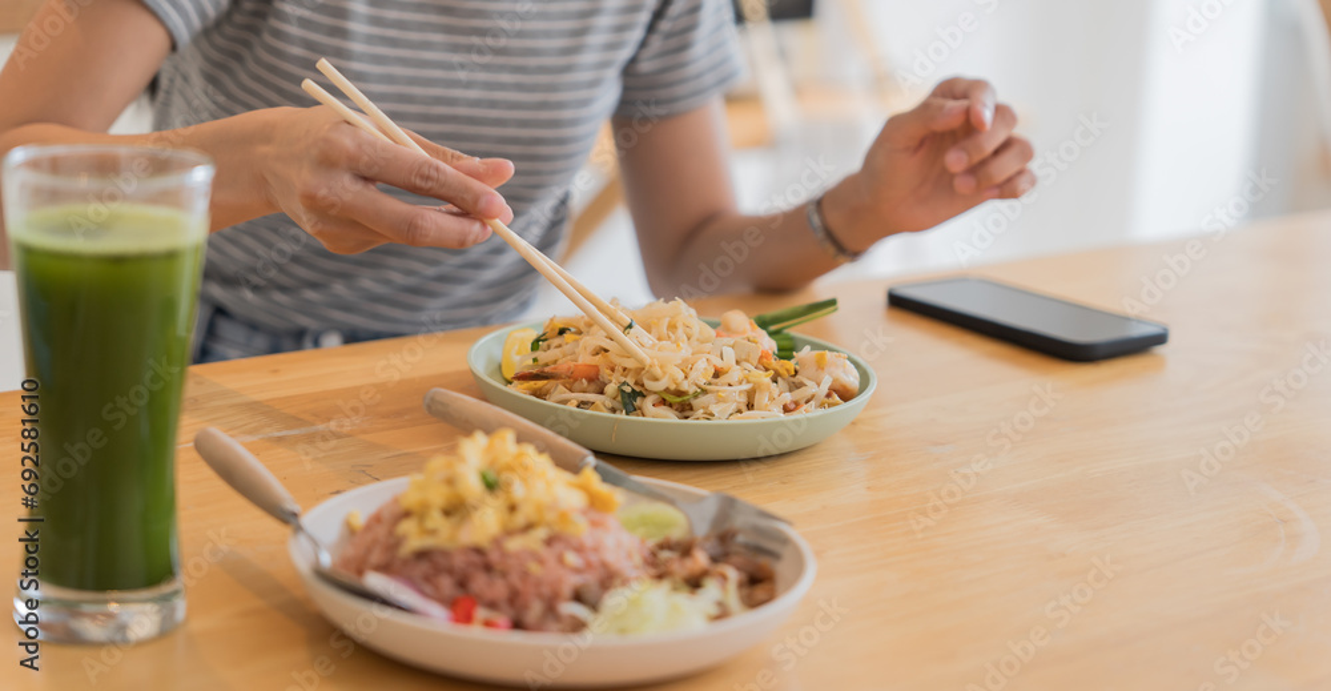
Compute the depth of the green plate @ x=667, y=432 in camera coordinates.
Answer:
The green plate @ x=667, y=432 sits about 87.7 cm away.
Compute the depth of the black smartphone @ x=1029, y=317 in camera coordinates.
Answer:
The black smartphone @ x=1029, y=317 sits about 116.5 cm away.
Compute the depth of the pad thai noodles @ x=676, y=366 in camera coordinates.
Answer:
The pad thai noodles @ x=676, y=366 sits about 90.8 cm away.
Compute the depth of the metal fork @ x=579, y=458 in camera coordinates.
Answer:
The metal fork @ x=579, y=458 sits about 79.6 cm away.
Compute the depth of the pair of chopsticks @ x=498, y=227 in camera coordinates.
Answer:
The pair of chopsticks @ x=498, y=227 sits about 88.0 cm away.
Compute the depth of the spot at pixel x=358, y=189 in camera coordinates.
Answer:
The spot at pixel x=358, y=189 sits about 88.1 cm away.
